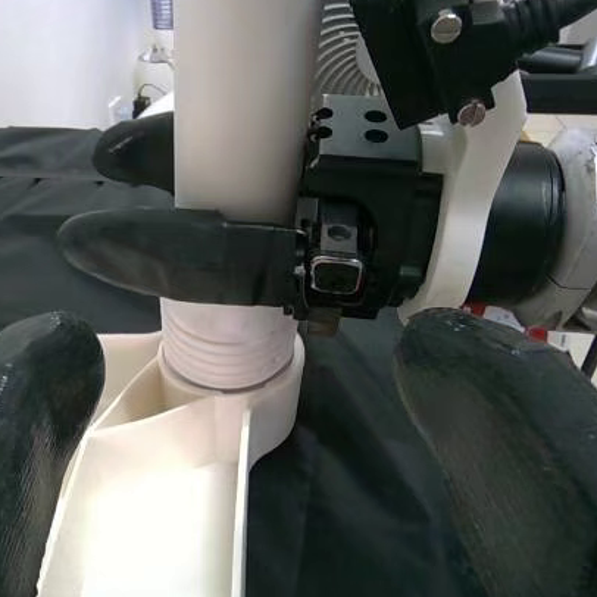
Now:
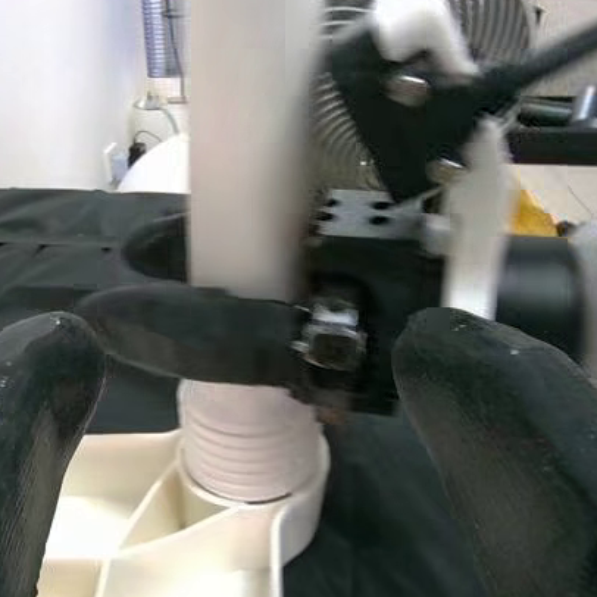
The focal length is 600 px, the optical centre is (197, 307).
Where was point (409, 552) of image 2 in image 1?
[373, 441]
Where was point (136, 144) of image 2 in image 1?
[140, 98]
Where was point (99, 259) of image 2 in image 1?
[93, 191]
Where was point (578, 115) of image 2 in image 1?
[587, 62]
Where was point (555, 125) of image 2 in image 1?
[563, 73]
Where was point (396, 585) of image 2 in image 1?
[358, 469]
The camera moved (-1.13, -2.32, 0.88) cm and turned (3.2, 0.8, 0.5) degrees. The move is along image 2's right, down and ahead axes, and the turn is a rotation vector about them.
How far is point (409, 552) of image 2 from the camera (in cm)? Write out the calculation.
Same point in image 1: (373, 441)
Lens distortion: small
Without the rotation = (373, 441) rotated by (-3.2, -0.8, -0.5) degrees = (368, 475)
Disparity in y = 475 - 552 = -77 px
Pixels from centre = 475 - 307 = 168 px
Depth = (focal length * move down - pixels from centre * move ahead) / disparity = (600 * (-2.32) - 168 * 0.88) / (-77) = (-1392 - 147.84) / (-77) = -1539.84 / (-77) = 20.0 cm
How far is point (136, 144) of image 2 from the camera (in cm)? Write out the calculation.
Same point in image 1: (140, 98)
Lens distortion: small
Without the rotation = (140, 98) rotated by (-3.2, -0.8, -0.5) degrees = (131, 135)
Disparity in y = 135 - 144 = -9 px, too small to triangulate
Estimated depth ≈ 128.5 cm
